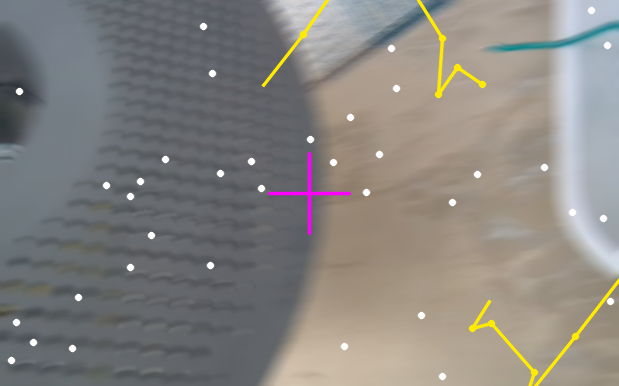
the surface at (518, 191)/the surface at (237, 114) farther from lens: surface at (518, 191)
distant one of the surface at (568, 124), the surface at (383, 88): surface at (383, 88)
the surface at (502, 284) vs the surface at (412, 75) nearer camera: surface at (502, 284)
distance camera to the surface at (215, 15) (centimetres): 12.2
